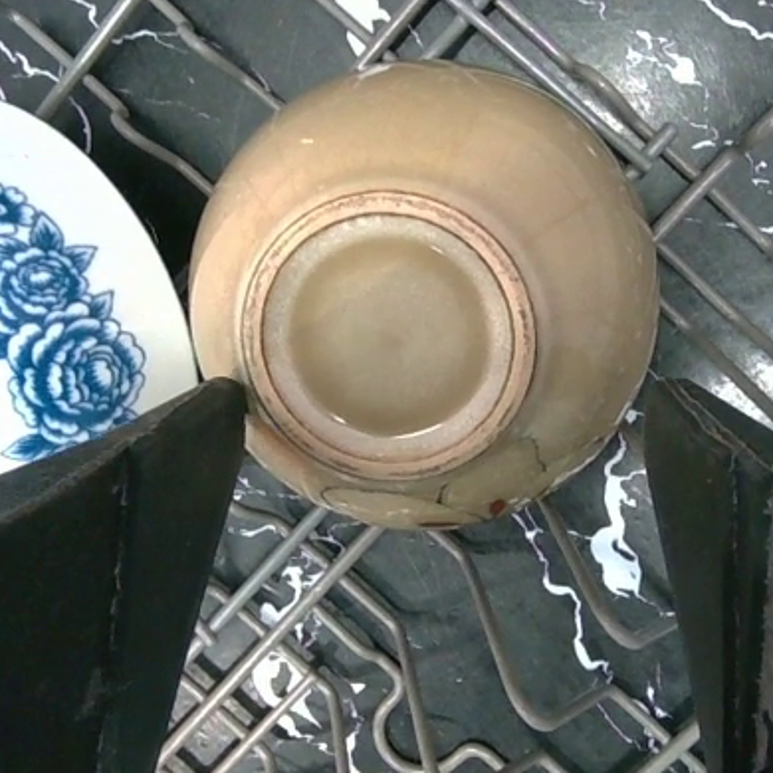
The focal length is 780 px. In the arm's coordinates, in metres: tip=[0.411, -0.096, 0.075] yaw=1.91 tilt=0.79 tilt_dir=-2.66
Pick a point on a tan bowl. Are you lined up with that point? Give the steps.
Tan bowl: at (427, 266)
Spot straight below the gripper: (444, 392)
Offset right in the picture ≈ -0.001 m
Offset up in the picture ≈ 0.024 m
Picture right, in the arm's axes = (cos(yaw), sin(yaw)) = (cos(1.91), sin(1.91)) = (-0.333, 0.943)
Picture up, in the arm's axes = (-sin(yaw), cos(yaw)) = (-0.943, -0.333)
Move = offset right × picture right + offset up × picture up = -0.001 × (-0.333, 0.943) + 0.024 × (-0.943, -0.333) = (-0.022, -0.009) m
Target = tip + move = (0.411, -0.096) + (-0.022, -0.009) = (0.389, -0.105) m
Length of the move = √((-0.022)² + (-0.009)²) = 0.024 m
Lined up (within 0.02 m)? 0.024 ≥ 0.02, so no
